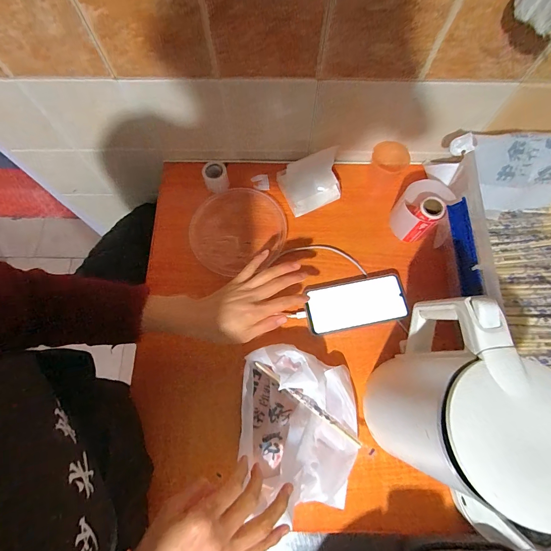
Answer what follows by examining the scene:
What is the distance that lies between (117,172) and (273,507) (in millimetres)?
676

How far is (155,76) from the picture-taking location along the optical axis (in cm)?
45.6

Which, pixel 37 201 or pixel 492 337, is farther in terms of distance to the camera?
pixel 37 201

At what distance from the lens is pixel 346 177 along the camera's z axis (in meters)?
0.612

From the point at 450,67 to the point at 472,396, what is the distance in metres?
0.442

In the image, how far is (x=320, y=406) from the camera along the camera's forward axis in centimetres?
46.6

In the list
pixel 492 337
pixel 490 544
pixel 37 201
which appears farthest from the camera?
pixel 37 201

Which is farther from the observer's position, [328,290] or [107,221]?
[107,221]

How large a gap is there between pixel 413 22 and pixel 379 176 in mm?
263

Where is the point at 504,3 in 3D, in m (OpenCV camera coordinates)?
(0.268, -0.319, 0.366)

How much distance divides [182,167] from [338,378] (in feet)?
1.613

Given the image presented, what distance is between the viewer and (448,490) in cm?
45.4

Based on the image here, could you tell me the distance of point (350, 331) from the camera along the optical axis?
0.528 m

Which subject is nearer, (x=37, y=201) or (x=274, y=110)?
(x=274, y=110)

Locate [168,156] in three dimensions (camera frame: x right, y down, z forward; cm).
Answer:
(-21.2, -23.5, 62.0)

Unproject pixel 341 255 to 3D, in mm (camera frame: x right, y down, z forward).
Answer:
(120, -36, 572)

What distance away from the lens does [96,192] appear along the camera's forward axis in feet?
2.445

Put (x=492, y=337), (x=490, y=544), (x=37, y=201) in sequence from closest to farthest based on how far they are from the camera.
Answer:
(x=492, y=337) < (x=490, y=544) < (x=37, y=201)

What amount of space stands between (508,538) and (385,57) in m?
0.663

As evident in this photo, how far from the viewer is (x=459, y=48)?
1.369 feet

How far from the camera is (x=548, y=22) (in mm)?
306

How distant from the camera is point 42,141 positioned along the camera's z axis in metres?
0.579

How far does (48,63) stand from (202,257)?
350 mm
